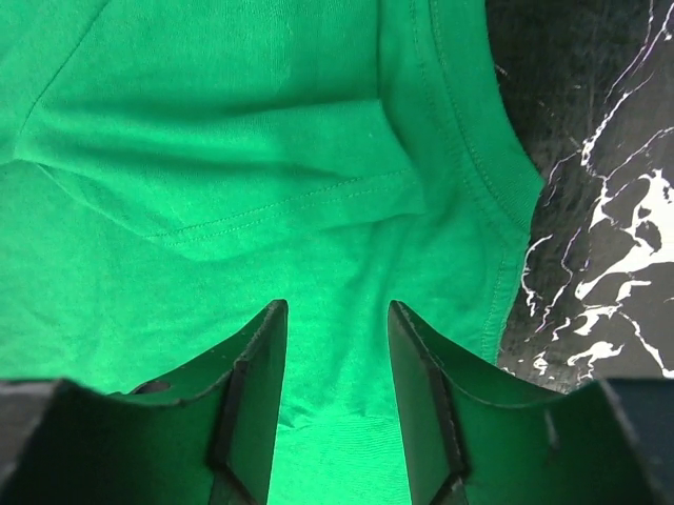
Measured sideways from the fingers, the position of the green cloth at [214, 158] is 5 centimetres left.
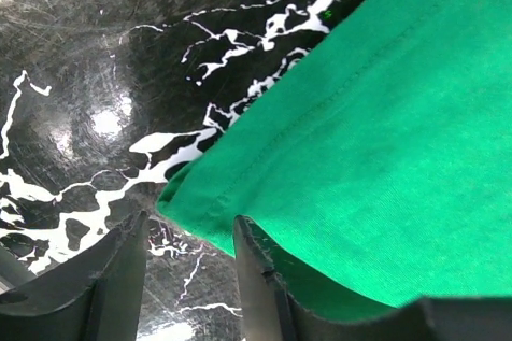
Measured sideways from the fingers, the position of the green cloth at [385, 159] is 7 centimetres right.
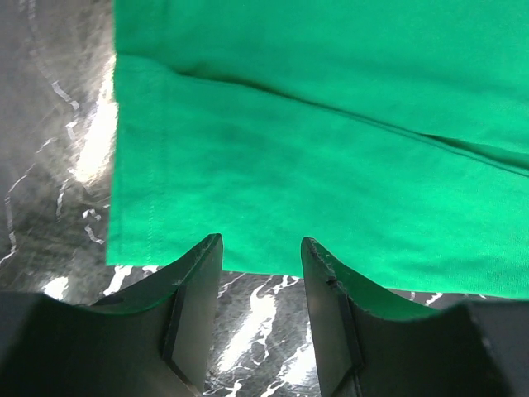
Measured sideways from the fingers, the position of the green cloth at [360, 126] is 5 centimetres right.
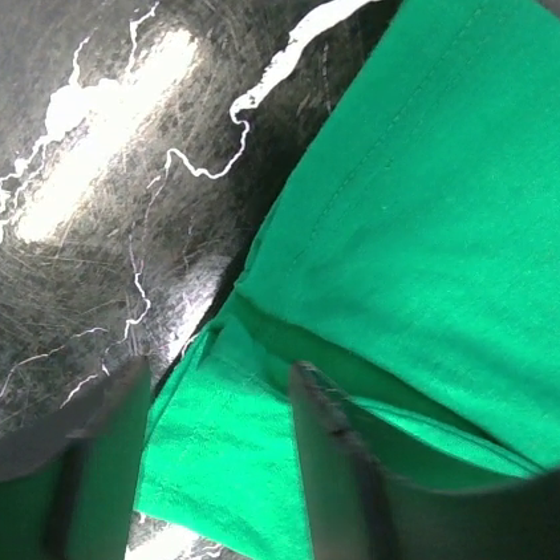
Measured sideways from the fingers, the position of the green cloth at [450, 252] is 7 centimetres right.
